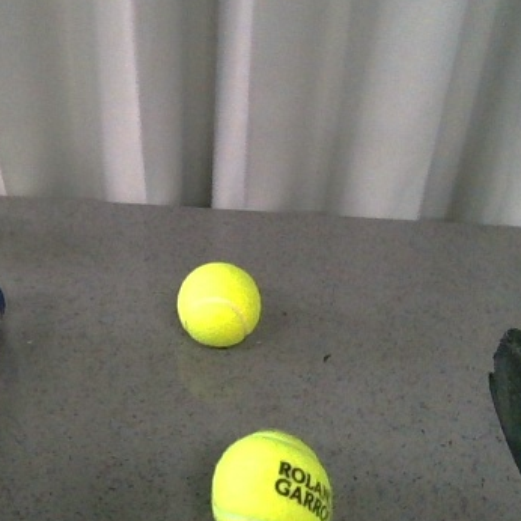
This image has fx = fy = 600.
Set the gripper width for the yellow ball @ (220,304): how wide is it? (in millimeters) approximately 67 mm
distance from camera to the yellow ball @ (220,304)? (in millimeters) approximately 462 mm
Quick one: depth of the tennis ball @ (270,482)? (in millimeters) approximately 311 mm
